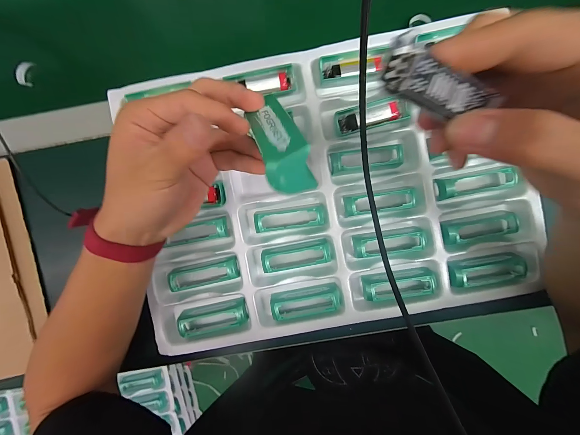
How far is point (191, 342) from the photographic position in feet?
1.00

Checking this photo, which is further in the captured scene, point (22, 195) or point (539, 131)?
point (22, 195)

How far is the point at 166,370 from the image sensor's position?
532mm

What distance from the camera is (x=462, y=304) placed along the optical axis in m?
0.29

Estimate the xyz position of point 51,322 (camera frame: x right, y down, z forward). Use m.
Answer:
(-0.207, 0.091, 0.224)

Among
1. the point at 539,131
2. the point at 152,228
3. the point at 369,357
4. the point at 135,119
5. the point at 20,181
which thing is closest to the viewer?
the point at 539,131

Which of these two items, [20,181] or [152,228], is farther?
[20,181]

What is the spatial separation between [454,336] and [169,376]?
3.483 feet

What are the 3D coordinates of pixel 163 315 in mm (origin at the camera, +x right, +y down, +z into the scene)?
(-151, 118, 309)

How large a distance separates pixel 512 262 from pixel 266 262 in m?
0.28

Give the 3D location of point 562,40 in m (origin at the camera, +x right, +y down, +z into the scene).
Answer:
(0.097, -0.063, 0.091)

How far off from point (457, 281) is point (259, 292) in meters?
0.23

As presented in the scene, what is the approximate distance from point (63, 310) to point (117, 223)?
0.11 m

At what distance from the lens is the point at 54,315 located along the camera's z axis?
0.734ft

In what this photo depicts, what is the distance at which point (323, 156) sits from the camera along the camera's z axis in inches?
11.67

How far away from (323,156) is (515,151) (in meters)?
0.21

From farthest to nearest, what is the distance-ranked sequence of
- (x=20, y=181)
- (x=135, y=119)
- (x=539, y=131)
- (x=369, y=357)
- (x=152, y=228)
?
(x=20, y=181) > (x=369, y=357) > (x=152, y=228) > (x=135, y=119) > (x=539, y=131)

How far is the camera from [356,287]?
1.041ft

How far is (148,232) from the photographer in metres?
0.20

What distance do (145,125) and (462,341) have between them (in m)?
1.33

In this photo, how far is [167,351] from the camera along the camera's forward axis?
0.992ft

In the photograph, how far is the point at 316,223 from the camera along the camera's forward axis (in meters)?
0.29

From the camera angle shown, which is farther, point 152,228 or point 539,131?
point 152,228
